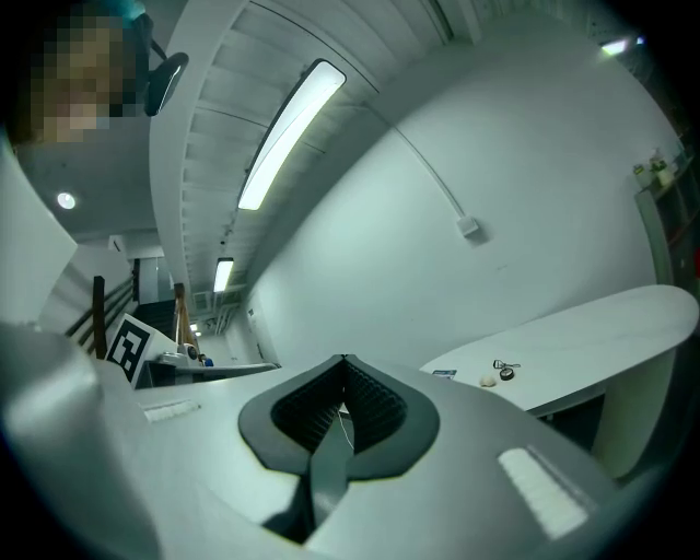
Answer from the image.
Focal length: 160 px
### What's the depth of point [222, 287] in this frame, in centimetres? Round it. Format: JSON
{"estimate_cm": 237}

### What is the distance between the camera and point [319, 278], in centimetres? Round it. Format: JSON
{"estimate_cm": 150}

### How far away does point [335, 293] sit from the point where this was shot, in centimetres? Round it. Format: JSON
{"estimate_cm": 140}

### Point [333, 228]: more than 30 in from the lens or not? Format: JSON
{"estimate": true}

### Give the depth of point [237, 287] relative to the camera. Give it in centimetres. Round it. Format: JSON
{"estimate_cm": 302}

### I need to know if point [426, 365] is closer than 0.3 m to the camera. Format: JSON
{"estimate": false}

